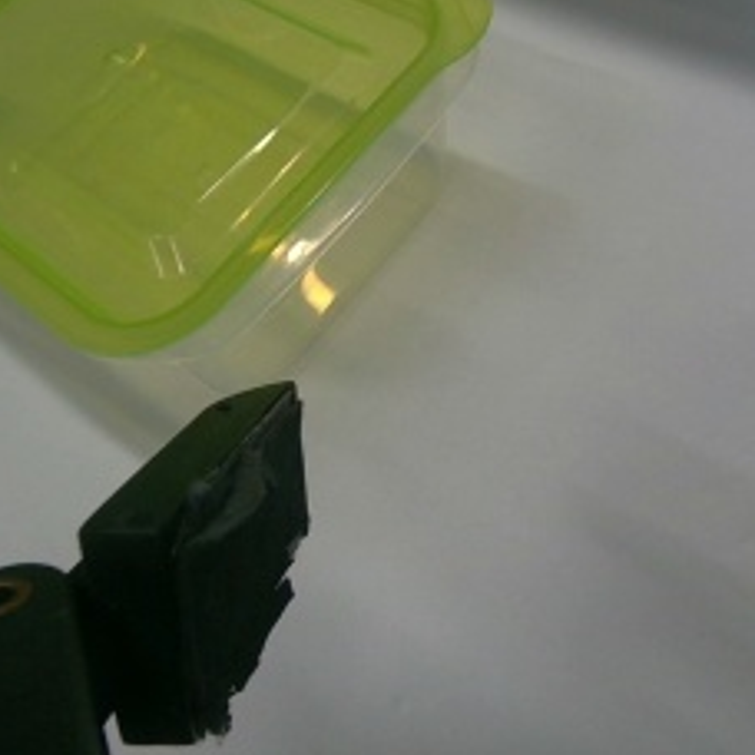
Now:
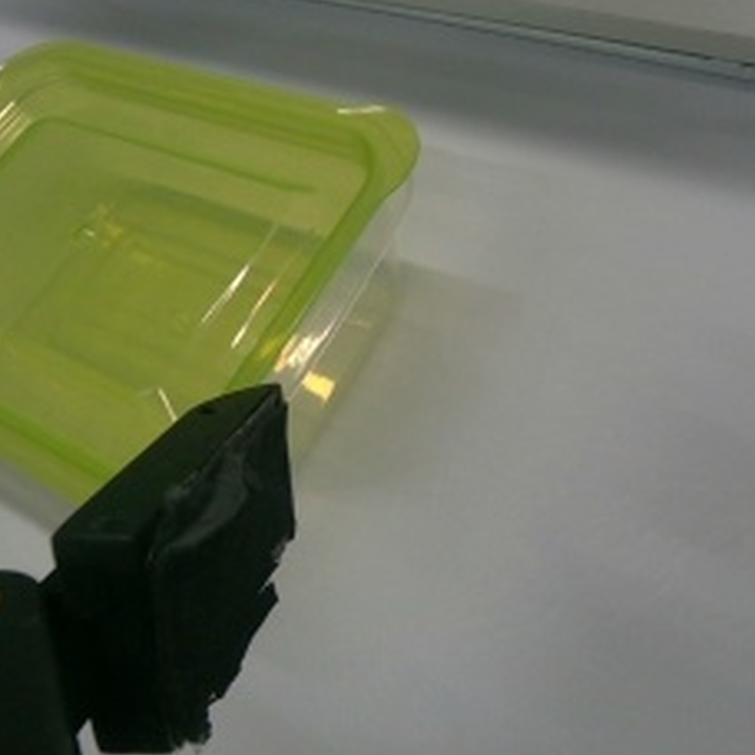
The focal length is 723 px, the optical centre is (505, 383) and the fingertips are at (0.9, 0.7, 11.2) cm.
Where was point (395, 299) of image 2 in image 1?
[436, 188]
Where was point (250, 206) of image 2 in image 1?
[289, 63]
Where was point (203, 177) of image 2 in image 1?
[248, 23]
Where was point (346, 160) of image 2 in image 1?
[406, 22]
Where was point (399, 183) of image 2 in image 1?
[460, 55]
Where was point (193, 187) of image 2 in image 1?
[236, 33]
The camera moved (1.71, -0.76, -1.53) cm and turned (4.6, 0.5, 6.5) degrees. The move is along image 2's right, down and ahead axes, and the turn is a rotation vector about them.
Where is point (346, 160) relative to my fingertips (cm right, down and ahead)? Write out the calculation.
In image 1: (406, 22)
Lens distortion: small
Without the rotation = (406, 22) rotated by (-4.6, -0.5, -6.5) degrees = (367, 105)
Disparity in y = 105 - 160 = -55 px
Pixels from centre = 105 - 383 = -278 px
Depth = (focal length × move down - pixels from centre × move ahead) / disparity = (723 × (-0.76) - (-278) × (-1.53)) / (-55) = (-549.48 - 425.34) / (-55) = -974.82 / (-55) = 17.7 cm
Right of the camera = (x - centre x) × depth / focal length = (346 - 505) × 17.7 / 723 = -3.9 cm
Down from the camera = (y - centre y) × depth / focal length = (160 - 383) × 17.7 / 723 = -5.5 cm
From the fingertips = (right, down, depth) - fingertips = (-3.9, -5.5, 17.7) - (0.9, 0.7, 11.2) = (-4.8, -6.2, 6.5) cm
Between the fingers? no
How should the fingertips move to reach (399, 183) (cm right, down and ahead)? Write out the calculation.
In image 1: (460, 55)
Lens distortion: small
Without the rotation = (460, 55) rotated by (-4.6, -0.5, -6.5) degrees = (423, 130)
Disparity in y = 130 - 183 = -53 px
Pixels from centre = 130 - 383 = -253 px
Depth = (focal length × move down - pixels from centre × move ahead) / disparity = (723 × (-0.76) - (-253) × (-1.53)) / (-53) = (-549.48 - 387.09) / (-53) = -936.57 / (-53) = 17.7 cm
Right of the camera = (x - centre x) × depth / focal length = (399 - 505) × 17.7 / 723 = -2.6 cm
Down from the camera = (y - centre y) × depth / focal length = (183 - 383) × 17.7 / 723 = -4.9 cm
From the fingertips = (right, down, depth) - fingertips = (-2.6, -4.9, 17.7) - (0.9, 0.7, 11.2) = (-3.5, -5.6, 6.5) cm
Between the fingers? no
